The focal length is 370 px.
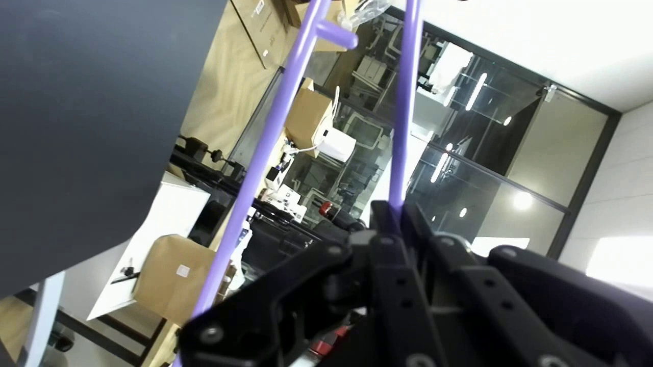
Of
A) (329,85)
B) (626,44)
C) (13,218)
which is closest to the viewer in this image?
(13,218)

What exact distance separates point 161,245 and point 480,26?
9.211 ft

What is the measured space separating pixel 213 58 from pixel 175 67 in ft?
5.56

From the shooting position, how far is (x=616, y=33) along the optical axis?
2.35 meters

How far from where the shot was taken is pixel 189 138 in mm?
2126

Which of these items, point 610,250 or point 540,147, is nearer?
point 610,250

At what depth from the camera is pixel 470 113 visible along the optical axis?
3.76m

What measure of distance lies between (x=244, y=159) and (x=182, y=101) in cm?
284.3

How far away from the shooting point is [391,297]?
0.09 metres

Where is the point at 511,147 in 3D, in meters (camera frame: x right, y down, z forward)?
(1.680, -0.347, 3.436)

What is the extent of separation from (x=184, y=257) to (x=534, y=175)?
9.997 feet

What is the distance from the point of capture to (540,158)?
3.27 m

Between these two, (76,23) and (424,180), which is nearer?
(76,23)

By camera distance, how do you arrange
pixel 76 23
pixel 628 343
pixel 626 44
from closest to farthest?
pixel 628 343 → pixel 76 23 → pixel 626 44

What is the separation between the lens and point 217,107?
97.89 inches

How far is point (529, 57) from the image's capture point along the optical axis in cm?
299.8

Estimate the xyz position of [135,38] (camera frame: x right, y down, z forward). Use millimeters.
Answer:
(-248, -189, 482)

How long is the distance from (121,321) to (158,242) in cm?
78.3

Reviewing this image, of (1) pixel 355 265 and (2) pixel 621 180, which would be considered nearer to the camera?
(1) pixel 355 265

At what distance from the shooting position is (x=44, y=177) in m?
0.46

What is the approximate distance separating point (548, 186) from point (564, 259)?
64.0cm

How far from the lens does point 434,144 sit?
3.69m

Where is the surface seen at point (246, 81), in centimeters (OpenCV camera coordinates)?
(-59.9, -75.5, 272.3)
